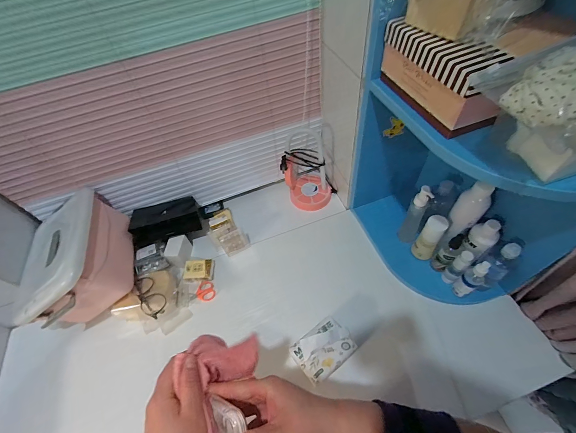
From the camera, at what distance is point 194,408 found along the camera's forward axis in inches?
11.64

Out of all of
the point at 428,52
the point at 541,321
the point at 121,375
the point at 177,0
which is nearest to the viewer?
the point at 428,52

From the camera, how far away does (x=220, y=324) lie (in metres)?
0.694

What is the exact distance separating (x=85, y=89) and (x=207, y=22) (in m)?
0.281

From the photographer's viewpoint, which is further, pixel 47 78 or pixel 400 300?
pixel 400 300

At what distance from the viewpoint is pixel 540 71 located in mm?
277

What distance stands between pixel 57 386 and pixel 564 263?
3.570ft

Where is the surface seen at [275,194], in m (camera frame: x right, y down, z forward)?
(-0.039, -0.070, 0.883)

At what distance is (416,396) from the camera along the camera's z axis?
566mm

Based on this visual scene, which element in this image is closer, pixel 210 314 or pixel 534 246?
pixel 534 246

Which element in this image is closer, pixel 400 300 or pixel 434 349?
pixel 434 349

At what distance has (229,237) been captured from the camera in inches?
30.45

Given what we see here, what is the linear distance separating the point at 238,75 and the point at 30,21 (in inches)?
14.35

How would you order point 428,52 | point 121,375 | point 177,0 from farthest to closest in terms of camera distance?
point 121,375 > point 177,0 > point 428,52

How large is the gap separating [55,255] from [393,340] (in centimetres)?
77.5

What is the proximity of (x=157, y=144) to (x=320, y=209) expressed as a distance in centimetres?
48.3

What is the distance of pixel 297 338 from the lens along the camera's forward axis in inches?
25.48

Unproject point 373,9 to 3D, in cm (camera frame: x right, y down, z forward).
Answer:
(13.3, -32.3, 43.6)

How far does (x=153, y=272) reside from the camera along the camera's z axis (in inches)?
28.07

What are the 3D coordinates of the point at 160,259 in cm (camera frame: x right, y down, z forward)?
(-33.7, 11.3, 73.8)

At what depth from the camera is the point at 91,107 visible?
59.6 centimetres

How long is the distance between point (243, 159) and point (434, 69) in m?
0.565

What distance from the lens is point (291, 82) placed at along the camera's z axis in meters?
0.674
